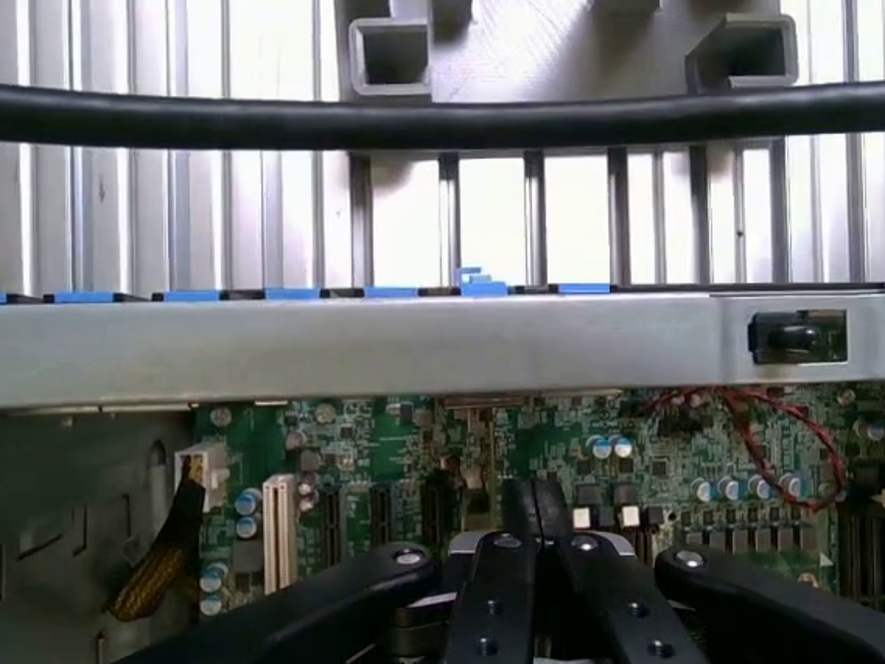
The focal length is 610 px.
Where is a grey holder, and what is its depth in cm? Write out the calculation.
Pixel: (750, 52)
Opposite edges: (686, 56), (796, 47)
Size in pixels = √((796 − 686)² + (56 − 47)²) = 110 px
Actual size ≈ 4.7 cm
Distance from the camera = focal length × actual size / size in pixels = 610 × 4.7 / 110 = 26.1 cm
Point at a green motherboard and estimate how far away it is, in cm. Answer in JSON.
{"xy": [386, 468], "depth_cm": 25.4}
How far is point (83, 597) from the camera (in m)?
0.18
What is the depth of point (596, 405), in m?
0.26
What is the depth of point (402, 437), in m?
0.26
